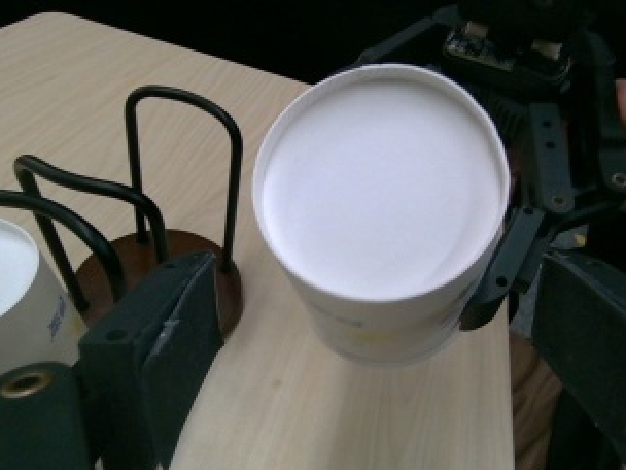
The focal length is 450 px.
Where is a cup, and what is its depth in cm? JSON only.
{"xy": [379, 186], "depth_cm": 9.6}
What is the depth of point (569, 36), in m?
0.16
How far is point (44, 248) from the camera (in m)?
0.31
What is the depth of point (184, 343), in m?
0.08
